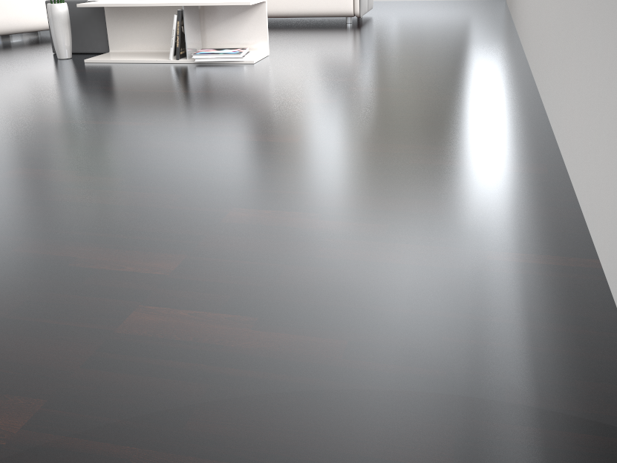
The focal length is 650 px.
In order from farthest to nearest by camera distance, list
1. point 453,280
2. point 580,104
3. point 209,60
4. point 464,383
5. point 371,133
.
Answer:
point 209,60
point 371,133
point 580,104
point 453,280
point 464,383

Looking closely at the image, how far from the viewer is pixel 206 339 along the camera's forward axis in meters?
1.01

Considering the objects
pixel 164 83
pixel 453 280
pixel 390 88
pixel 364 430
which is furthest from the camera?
pixel 164 83

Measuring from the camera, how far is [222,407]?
0.87m

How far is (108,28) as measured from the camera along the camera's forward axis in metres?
3.73

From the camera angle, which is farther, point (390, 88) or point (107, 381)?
point (390, 88)

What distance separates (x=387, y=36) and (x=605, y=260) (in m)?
3.32

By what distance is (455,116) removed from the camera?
218cm

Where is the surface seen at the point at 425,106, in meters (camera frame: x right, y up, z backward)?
(0.43, 0.45, -2.34)

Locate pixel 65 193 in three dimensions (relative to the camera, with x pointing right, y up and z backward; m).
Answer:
(-0.60, 0.10, -1.62)

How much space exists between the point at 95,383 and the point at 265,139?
1.20 meters

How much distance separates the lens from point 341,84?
2769 millimetres

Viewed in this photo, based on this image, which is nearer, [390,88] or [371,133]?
[371,133]

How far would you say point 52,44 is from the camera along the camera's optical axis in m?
3.88

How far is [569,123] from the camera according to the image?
1638mm

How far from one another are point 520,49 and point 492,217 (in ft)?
8.11

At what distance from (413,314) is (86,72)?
2712 millimetres

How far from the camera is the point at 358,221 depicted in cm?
139

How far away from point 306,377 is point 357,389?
0.07m

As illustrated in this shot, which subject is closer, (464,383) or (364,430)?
(364,430)

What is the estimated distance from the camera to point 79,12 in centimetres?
376

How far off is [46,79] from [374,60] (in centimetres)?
162

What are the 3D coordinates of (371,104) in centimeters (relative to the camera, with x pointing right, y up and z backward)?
(24, 47, -240)
